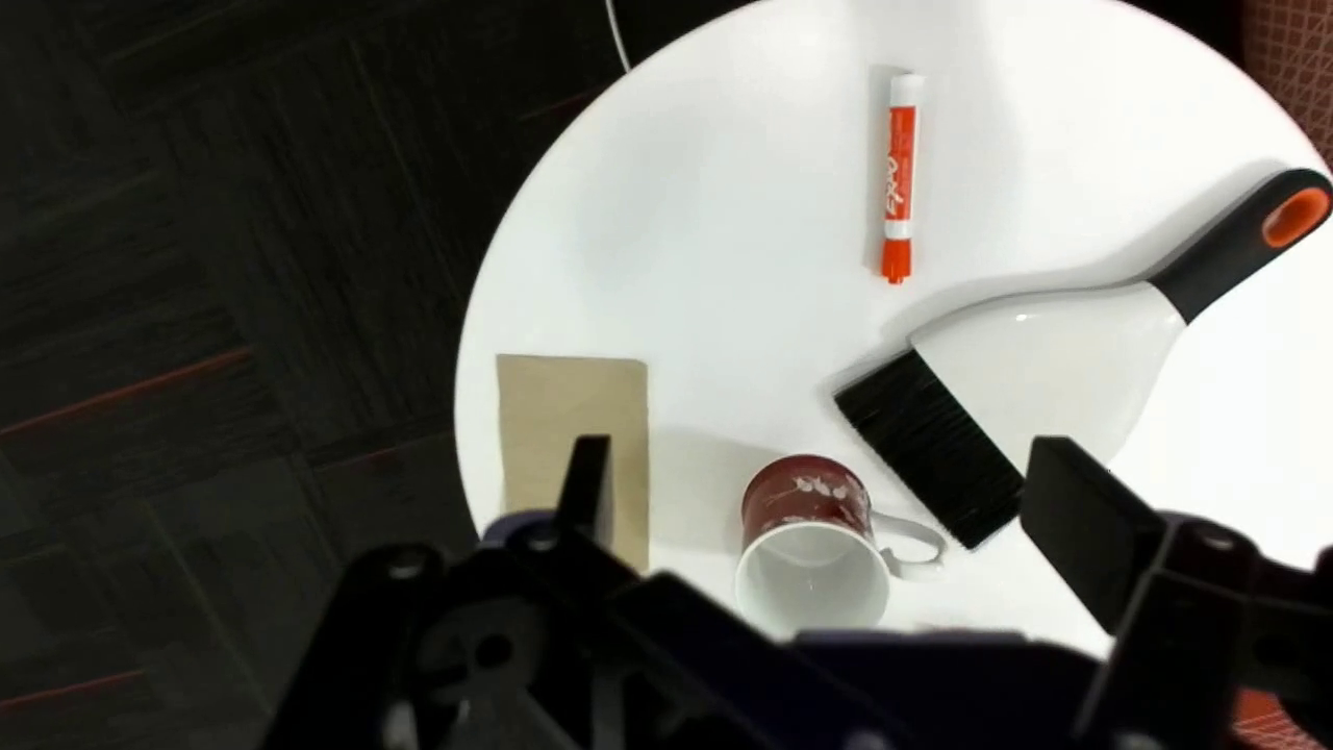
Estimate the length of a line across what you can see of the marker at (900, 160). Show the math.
Physical size ≈ 12.0 cm
Opposite edges: (895, 283), (905, 74)
Apparent size = sqrt((905 - 895)^2 + (283 - 74)^2) = 209 px
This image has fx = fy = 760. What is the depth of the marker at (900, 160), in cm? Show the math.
Distance from the camera = focal length * physical size / apparent size = 760 * 12.0 / 209 = 43.6 cm
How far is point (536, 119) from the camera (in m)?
1.166
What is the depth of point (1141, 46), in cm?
42.5
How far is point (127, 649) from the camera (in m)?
1.751
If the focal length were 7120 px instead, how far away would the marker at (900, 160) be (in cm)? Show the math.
Distance from the camera = focal length * physical size / apparent size = 7120 * 12.0 / 209 = 408.8 cm
